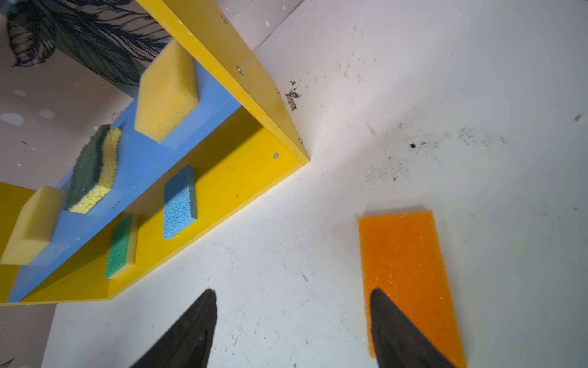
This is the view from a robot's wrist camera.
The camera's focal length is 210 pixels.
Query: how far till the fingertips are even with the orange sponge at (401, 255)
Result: 7.9 cm along the approach axis.
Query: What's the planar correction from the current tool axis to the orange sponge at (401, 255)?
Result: Shift 9.8 cm right and 5.2 cm down.
